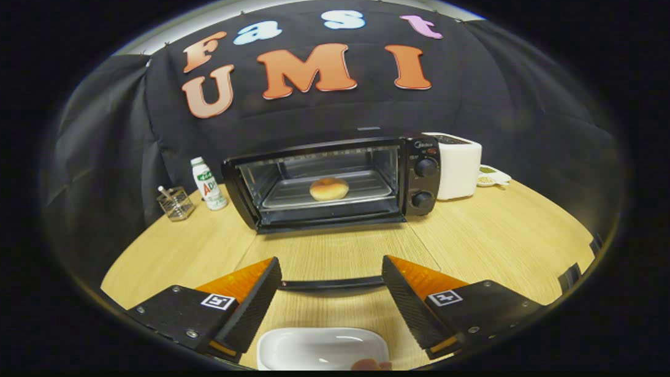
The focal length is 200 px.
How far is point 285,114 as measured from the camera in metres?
0.723

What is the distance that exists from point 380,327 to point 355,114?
0.755 meters

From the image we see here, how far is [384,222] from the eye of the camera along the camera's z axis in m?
0.344

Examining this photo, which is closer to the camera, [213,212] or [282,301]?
[282,301]

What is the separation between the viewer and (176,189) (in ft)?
1.666

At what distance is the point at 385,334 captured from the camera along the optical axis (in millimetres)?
160

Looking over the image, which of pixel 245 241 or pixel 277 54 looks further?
pixel 277 54

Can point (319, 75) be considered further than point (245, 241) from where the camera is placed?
Yes

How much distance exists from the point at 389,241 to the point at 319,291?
15.4cm

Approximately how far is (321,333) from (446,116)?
0.919m

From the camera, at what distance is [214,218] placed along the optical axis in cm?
49.1

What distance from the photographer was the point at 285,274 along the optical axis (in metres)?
0.280

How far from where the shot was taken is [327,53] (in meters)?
0.597

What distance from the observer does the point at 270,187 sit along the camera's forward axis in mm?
436

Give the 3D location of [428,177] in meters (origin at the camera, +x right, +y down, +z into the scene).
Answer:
(0.155, -0.022, 0.308)

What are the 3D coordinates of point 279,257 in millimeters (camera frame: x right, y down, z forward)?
(-96, 137, 321)

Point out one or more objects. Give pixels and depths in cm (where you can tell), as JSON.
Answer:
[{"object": "white drink bottle", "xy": [209, 184], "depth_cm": 48.1}, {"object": "round golden bun", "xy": [329, 189], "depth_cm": 36.8}, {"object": "small clear glass holder", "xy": [175, 203]}, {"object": "black toaster oven", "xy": [416, 178], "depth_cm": 31.0}, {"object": "wooden table", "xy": [515, 233]}, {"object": "small dish", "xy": [494, 176], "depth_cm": 47.4}]

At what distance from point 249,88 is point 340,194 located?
2.183 feet
